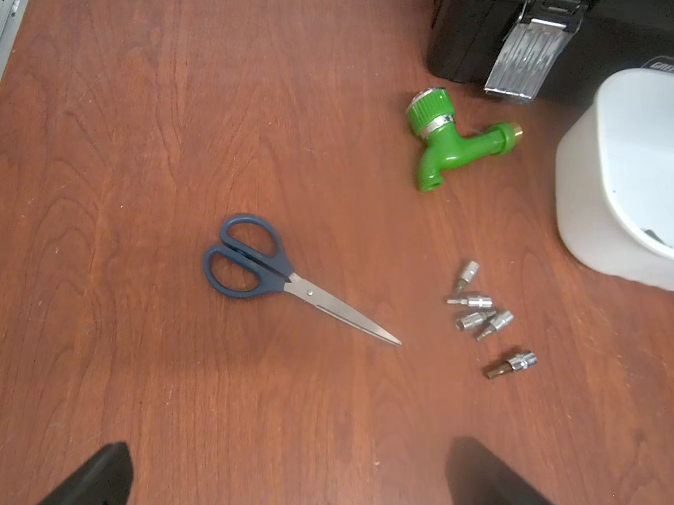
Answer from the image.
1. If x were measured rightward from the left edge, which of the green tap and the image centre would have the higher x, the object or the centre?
The object.
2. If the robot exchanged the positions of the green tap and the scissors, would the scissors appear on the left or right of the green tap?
Right.
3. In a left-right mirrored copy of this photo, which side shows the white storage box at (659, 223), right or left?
Left.
